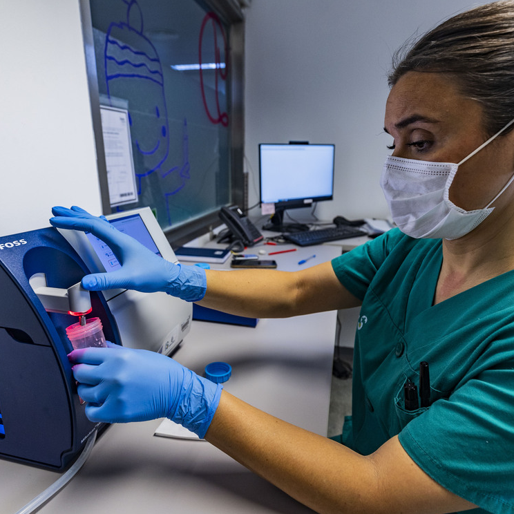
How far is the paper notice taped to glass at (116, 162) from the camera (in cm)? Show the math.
Edge pixels: (113, 106), (124, 204)
Physical size across the view ≈ 34.0 cm
Size in pixels = √((124 - 113)² + (204 - 106)²) = 99 px
Focal length ≈ 370 px
Distance from the camera = focal length · physical size / size in pixels = 370 · 34.0 / 99 = 127.1 cm
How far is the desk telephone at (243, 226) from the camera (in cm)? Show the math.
Edge pixels: (222, 206), (254, 244)
Physical size across the view ≈ 24.4 cm
Size in pixels = √((254 - 222)² + (244 - 206)²) = 50 px
Distance from the camera = focal length · physical size / size in pixels = 370 · 24.4 / 50 = 180.6 cm
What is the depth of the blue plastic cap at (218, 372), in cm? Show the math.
Edge pixels: (204, 372), (231, 372)
Physical size across the view ≈ 5.6 cm
Size in pixels = 231 - 204 = 27 px
Distance from the camera = focal length · physical size / size in pixels = 370 · 5.6 / 27 = 76.7 cm
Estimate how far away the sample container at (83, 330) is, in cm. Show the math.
Edge pixels: (66, 332), (103, 332)
Physical size across the view ≈ 5.7 cm
Size in pixels = 103 - 66 = 37 px
Distance from the camera = focal length · physical size / size in pixels = 370 · 5.7 / 37 = 57.0 cm
